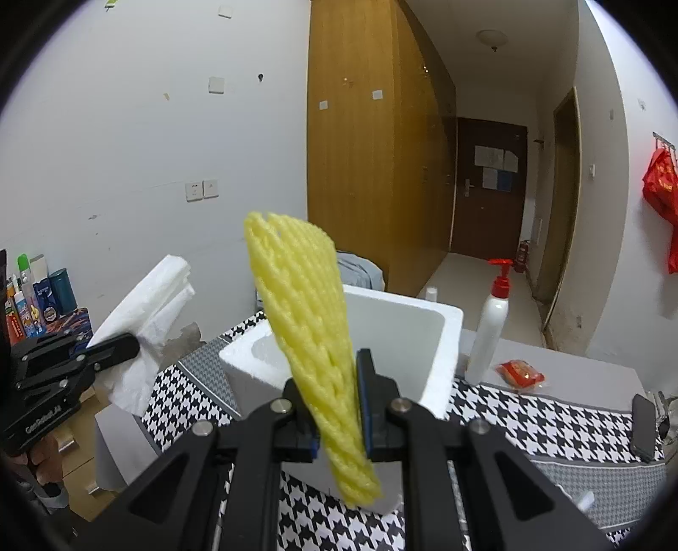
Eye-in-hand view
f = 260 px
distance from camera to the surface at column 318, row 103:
1322mm
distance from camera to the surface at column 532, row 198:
2691mm
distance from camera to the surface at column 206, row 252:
1107mm
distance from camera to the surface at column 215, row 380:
371mm
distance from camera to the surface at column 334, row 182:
1489mm
